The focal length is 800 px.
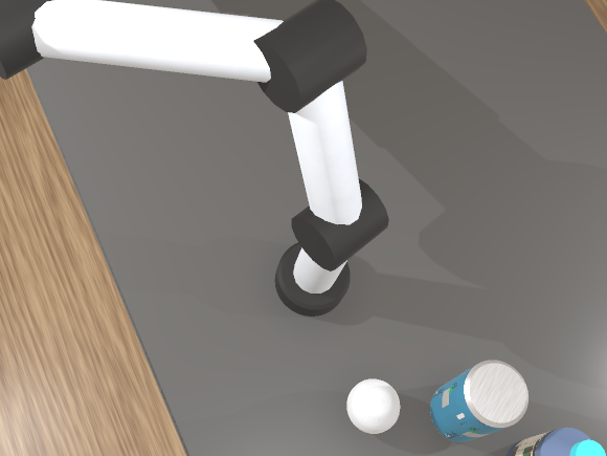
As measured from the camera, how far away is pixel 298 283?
34.54 inches

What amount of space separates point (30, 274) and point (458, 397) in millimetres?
1263

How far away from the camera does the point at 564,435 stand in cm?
79.0

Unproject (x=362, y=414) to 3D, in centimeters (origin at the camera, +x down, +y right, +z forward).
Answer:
(19.2, 6.1, 82.7)

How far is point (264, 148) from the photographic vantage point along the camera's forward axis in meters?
0.98

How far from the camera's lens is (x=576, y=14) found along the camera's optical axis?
113.0 centimetres

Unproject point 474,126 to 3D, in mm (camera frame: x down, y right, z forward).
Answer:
(-132, 223, 1035)

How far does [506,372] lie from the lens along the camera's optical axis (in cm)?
78.8

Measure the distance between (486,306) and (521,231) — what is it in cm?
11.4

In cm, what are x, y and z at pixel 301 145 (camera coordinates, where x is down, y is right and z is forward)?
(-6.8, -0.1, 65.7)

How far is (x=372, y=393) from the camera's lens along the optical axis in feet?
2.72

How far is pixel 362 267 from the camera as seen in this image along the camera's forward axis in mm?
939

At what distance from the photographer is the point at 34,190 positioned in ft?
6.13

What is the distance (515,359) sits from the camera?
0.93 m

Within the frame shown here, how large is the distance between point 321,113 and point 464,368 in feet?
1.37
